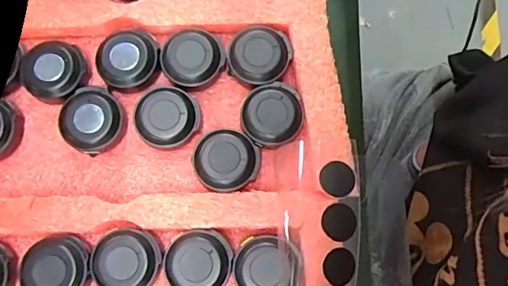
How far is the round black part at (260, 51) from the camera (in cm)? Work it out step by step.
Endpoints: (228, 54), (292, 54)
Actual size: about 3.1 cm
Apparent size = 292 - 228 = 64 px
Focal length: about 470 px
Distance = focal length * actual size / apparent size = 470 * 3.1 / 64 = 22.8 cm
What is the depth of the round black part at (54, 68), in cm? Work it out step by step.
Endpoints: (20, 70), (88, 70)
Actual size: about 3.3 cm
Apparent size = 88 - 20 = 68 px
Distance = focal length * actual size / apparent size = 470 * 3.3 / 68 = 22.8 cm
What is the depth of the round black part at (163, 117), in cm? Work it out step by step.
Endpoints: (134, 117), (201, 117)
Actual size: about 3.2 cm
Apparent size = 201 - 134 = 67 px
Distance = focal length * actual size / apparent size = 470 * 3.2 / 67 = 22.4 cm
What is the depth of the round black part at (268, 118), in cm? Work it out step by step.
Endpoints: (272, 82), (272, 147)
Actual size: about 3.1 cm
Apparent size = 147 - 82 = 65 px
Distance = focal length * actual size / apparent size = 470 * 3.1 / 65 = 22.4 cm
